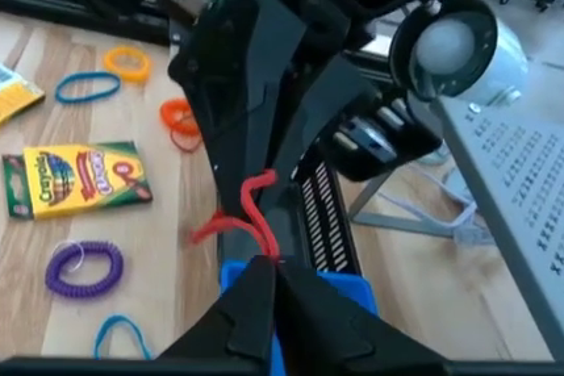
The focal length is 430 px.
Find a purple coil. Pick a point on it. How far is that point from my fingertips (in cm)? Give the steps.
Where the fingertips would meet: pixel (274, 270), depth ≈ 10.9 cm
Purple coil: pixel (96, 249), depth ≈ 33.4 cm
Ahead = object depth - fingertip depth = 33.4 - 10.9 = 22.5 cm
Right of the fingertips ≈ -11.7 cm
Down from the fingertips ≈ 2.1 cm
Total distance = sqrt(ahead^2 + right^2 + down^2) = sqrt(22.5^2 + (-11.7)^2 + 2.1^2) = 25.4 cm
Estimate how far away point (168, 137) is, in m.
0.440
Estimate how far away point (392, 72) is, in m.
0.479
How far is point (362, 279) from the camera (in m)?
0.318
